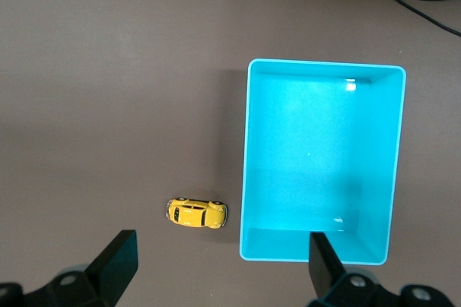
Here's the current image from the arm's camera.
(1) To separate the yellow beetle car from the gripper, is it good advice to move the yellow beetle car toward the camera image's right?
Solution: No.
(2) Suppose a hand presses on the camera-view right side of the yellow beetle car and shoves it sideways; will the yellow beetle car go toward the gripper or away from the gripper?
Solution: Away from the gripper.
